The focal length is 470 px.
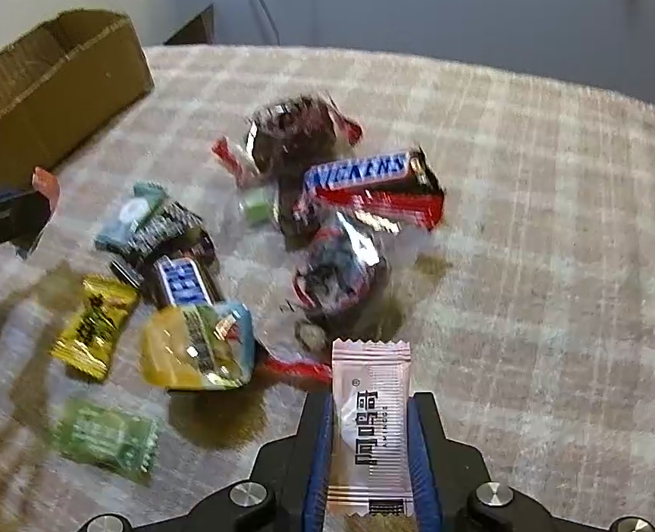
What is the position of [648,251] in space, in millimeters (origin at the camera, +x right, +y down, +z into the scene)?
(157, -9, 191)

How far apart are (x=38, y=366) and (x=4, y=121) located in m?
0.162

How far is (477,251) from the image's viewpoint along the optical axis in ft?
0.673

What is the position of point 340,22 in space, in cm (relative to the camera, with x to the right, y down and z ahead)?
(1.5, -41.7, 72.4)

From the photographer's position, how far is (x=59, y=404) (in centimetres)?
18.1

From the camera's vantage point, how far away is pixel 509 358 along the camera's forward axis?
0.564 ft

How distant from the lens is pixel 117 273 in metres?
0.222

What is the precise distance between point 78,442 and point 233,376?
8.1 cm

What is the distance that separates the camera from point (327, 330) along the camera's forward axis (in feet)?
0.568

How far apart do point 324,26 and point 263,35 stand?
0.127 meters

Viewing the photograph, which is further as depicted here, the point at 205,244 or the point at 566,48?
the point at 566,48

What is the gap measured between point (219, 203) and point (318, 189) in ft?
0.205

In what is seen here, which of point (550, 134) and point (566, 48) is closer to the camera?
point (550, 134)

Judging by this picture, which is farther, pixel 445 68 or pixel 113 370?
pixel 445 68

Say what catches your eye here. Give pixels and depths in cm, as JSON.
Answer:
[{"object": "yellow candy", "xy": [93, 323], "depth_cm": 19.4}, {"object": "pale pink sachet", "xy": [371, 414], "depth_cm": 11.8}, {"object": "green wrapper", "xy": [104, 437], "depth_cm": 16.5}, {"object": "yellow-and-blue packet", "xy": [196, 342], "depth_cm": 15.8}]

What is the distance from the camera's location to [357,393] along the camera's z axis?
120mm

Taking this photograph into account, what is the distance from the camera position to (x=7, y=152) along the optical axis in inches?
9.86

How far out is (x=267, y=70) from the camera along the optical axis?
0.321 meters
